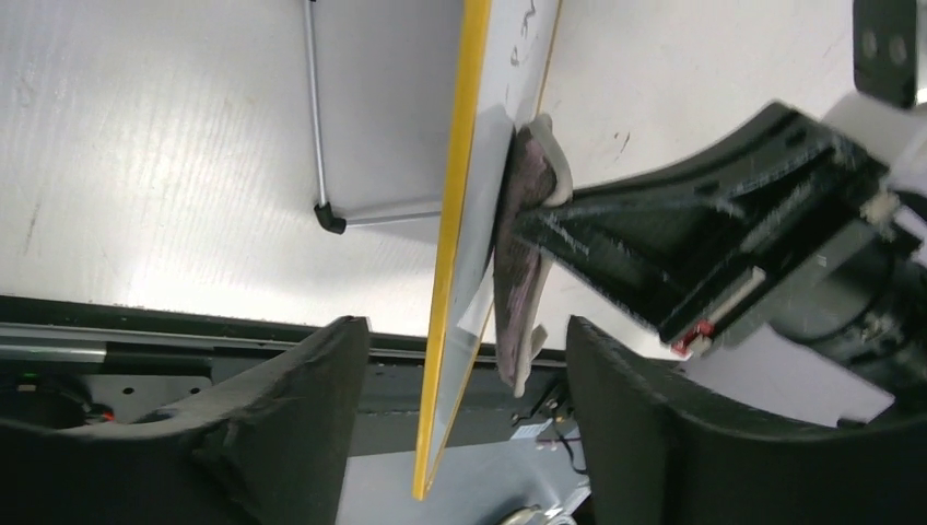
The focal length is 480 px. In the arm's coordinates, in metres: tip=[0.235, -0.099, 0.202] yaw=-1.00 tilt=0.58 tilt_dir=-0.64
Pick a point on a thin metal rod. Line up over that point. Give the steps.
Thin metal rod: pixel (311, 26)
Spot straight below the gripper: (303, 126)
Error right in the image ≈ 0.014 m
Error up in the image ≈ 0.052 m
Image right, in the arm's axes = (cos(yaw), sin(yaw)) = (cos(-1.00), sin(-1.00)) = (0.540, -0.841)
Image up, in the arm's axes = (-sin(yaw), cos(yaw)) = (0.841, 0.540)
Move = error right · image right + error up · image up = 0.014 · (0.540, -0.841) + 0.052 · (0.841, 0.540) = (0.051, 0.016) m
New position = tip + move = (0.235, -0.099) + (0.051, 0.016) = (0.286, -0.083) m
Length of the move = √(0.051² + 0.016²) = 0.053 m
Lined up before moving (within 0.02 m)? 0.053 ≥ 0.02, so no
